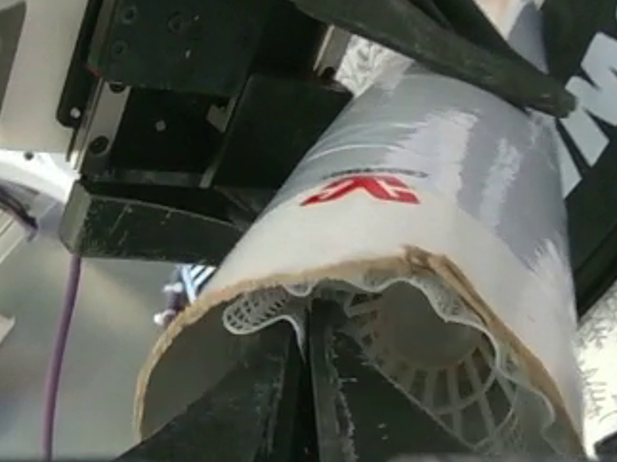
Tell which is farther away: the spot at (241, 115) or the spot at (444, 443).
The spot at (241, 115)
Say the depth of the spot at (255, 409). (in cm)
Approx. 9.2 cm
When you look at this photo, can you tell me which of the two, the spot at (127, 315) or the spot at (411, 323), is positioned farther away from the camera that took it?
The spot at (127, 315)
Give the depth of the spot at (486, 77) relative to the camera. (in cm)
Approx. 22.2 cm
Range to the spot at (463, 212), in cm?
Approx. 13.6 cm
